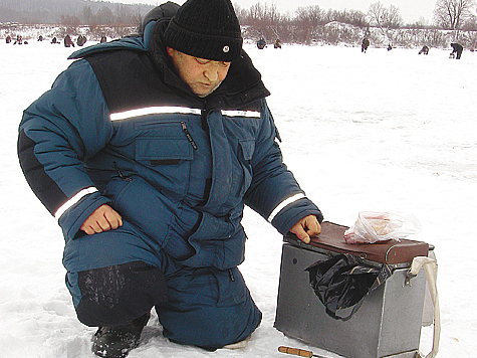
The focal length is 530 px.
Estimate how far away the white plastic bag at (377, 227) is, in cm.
177.9
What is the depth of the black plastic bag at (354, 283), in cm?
167.4
